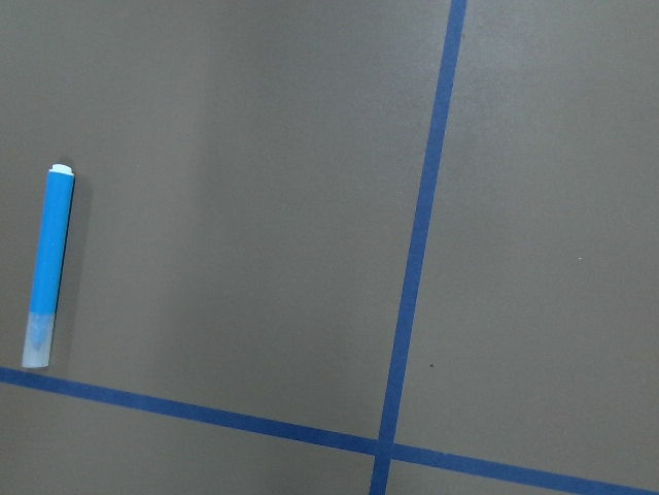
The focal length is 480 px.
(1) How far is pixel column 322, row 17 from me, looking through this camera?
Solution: 318 mm
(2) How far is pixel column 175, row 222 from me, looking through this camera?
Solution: 316 mm
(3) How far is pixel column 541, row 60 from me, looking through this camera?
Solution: 307 mm
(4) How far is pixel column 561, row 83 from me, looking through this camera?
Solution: 305 mm
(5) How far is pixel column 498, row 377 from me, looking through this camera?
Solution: 298 mm
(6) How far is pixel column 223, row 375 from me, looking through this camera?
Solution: 309 mm
